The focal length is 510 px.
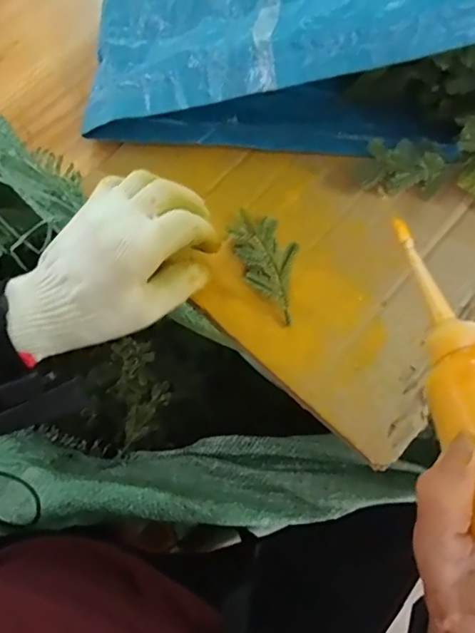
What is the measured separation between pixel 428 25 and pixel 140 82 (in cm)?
19.6

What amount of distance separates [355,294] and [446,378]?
0.138 meters

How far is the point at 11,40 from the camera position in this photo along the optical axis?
432 millimetres

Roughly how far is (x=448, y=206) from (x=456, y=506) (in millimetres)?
255

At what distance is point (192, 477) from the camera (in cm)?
48.9

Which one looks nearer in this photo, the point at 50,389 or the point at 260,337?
the point at 50,389

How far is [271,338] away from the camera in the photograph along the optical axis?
35.9 centimetres

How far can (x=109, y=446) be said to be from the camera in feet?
1.923

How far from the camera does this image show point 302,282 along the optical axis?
37.3 cm

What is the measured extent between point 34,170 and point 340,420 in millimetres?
288

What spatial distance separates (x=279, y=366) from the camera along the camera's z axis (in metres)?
0.356

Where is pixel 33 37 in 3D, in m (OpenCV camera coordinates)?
(-0.174, -0.239, 0.435)

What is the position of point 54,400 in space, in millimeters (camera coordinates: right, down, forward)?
(-116, 54, 322)

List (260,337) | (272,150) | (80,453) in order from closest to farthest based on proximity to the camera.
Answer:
(260,337) < (272,150) < (80,453)

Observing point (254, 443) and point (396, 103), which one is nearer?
point (396, 103)

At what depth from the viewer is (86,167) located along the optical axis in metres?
0.404

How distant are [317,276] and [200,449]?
0.779 feet

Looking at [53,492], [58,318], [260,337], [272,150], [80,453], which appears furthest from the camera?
[80,453]

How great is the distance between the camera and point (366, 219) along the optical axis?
38.3 centimetres

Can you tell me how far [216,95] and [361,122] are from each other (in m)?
0.132

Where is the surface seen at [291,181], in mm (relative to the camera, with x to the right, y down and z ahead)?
(42, -106, 397)

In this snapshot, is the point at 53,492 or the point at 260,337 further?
the point at 53,492

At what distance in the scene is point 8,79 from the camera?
42.4 cm
